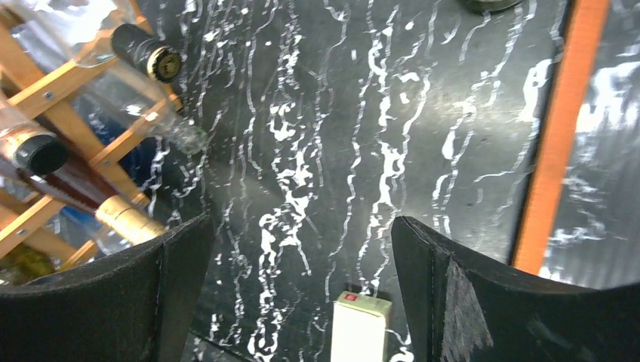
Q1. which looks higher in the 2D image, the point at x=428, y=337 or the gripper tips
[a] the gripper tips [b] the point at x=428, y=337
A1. a

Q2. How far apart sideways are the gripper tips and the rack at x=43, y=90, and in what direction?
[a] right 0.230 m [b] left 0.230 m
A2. b

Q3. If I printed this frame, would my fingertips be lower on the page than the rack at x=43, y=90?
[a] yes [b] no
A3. a

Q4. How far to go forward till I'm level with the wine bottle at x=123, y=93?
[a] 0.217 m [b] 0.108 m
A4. a

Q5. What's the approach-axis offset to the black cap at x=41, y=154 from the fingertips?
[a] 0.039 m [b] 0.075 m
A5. b

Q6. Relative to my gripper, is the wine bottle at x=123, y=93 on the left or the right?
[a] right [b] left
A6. b

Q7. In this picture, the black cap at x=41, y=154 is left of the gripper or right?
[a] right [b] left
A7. b

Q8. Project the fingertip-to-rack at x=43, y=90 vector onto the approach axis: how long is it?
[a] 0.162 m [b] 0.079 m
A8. a

